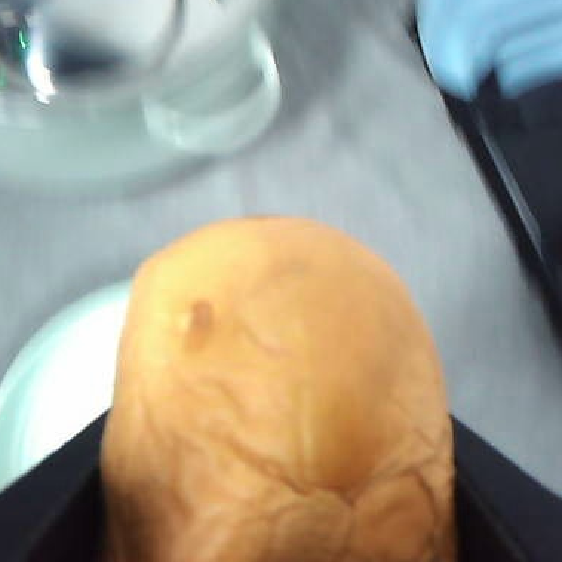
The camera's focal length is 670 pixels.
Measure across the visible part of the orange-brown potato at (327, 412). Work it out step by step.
Physical size ≈ 4.8 cm
Edges: (108, 412), (447, 412)
Size in the image = 447 - 108 = 339 px
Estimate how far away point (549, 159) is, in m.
0.461
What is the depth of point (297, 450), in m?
0.080
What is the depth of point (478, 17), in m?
0.422
